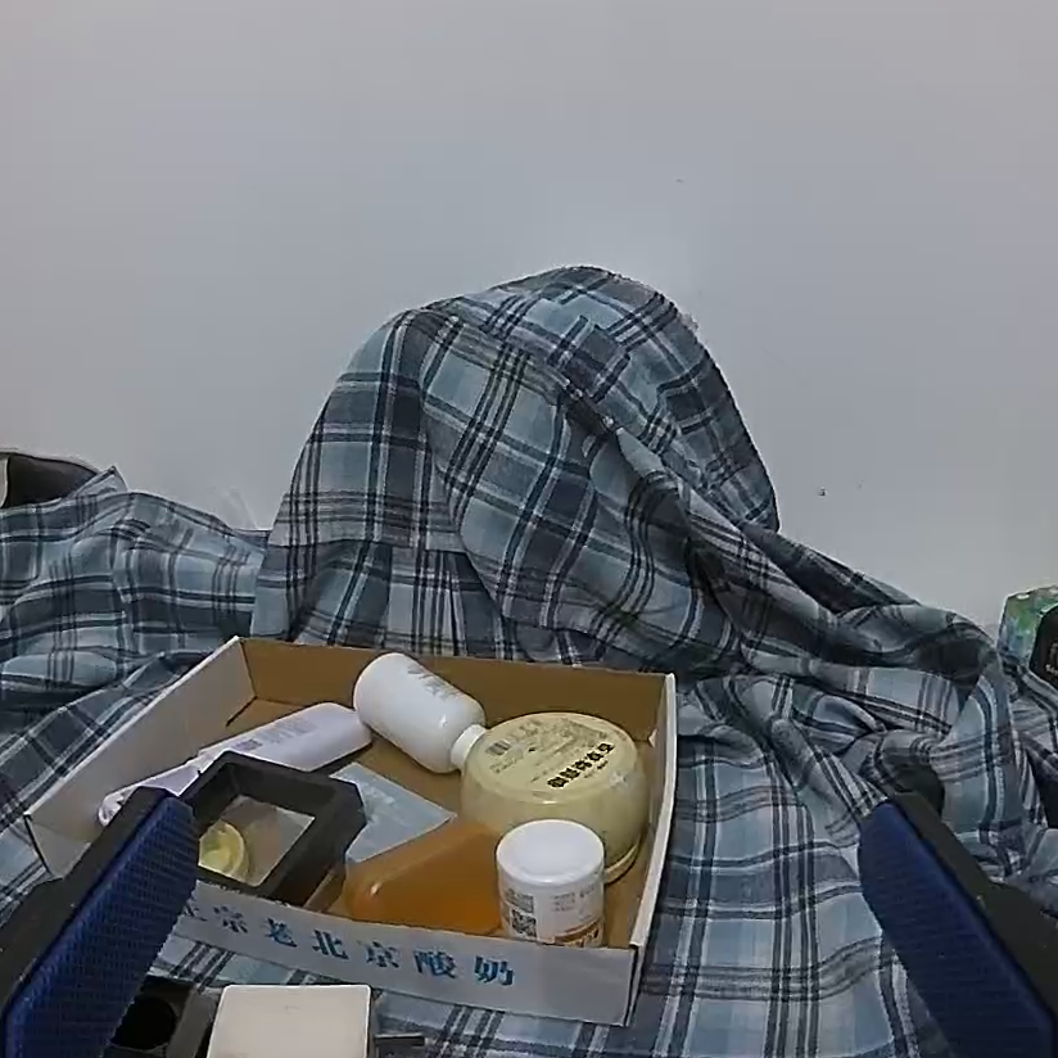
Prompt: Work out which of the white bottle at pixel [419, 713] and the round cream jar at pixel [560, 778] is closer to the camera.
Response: the round cream jar

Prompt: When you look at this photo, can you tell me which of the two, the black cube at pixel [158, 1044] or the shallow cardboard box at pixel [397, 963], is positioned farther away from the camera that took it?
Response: the shallow cardboard box

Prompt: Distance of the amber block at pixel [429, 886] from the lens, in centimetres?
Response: approx. 25.0 centimetres

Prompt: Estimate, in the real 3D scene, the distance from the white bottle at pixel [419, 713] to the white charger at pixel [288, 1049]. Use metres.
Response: approx. 0.185 metres

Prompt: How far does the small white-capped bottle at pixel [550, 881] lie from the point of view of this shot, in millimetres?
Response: approx. 218 millimetres

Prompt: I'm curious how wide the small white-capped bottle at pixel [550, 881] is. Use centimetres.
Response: approx. 3.2 centimetres

